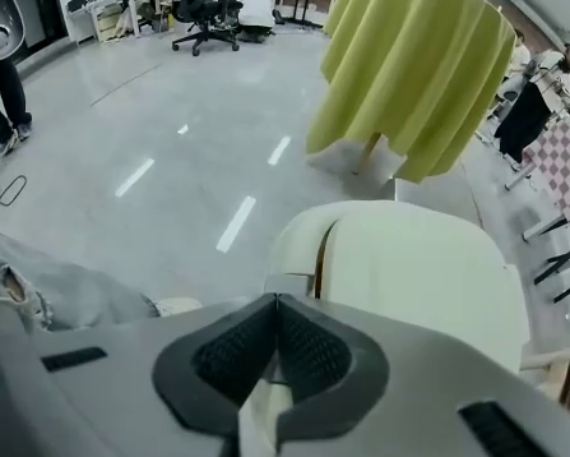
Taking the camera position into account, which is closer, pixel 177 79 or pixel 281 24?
pixel 177 79

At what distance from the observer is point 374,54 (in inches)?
14.83

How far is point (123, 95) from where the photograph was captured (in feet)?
2.677

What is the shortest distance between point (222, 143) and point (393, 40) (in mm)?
715

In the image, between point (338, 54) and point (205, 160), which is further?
point (205, 160)

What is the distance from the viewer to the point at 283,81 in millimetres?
1110

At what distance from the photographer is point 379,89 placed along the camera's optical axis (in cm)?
40.9

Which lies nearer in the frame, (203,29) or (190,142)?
(190,142)

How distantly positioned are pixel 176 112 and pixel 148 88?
0.456m

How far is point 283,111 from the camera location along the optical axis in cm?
91.1

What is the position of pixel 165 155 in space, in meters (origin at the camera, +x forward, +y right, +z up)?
(0.668, -0.498, 0.291)

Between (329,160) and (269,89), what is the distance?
0.692m

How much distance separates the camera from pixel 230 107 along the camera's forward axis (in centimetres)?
86.8

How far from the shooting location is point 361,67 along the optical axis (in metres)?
0.419

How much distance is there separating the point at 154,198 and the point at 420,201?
107.3 cm

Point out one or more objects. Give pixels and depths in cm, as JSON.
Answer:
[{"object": "yellow cloth", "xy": [418, 60], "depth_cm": 31.1}]

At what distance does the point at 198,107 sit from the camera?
0.833m

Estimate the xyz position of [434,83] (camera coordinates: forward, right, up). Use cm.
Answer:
(33.1, 39.2, 35.3)
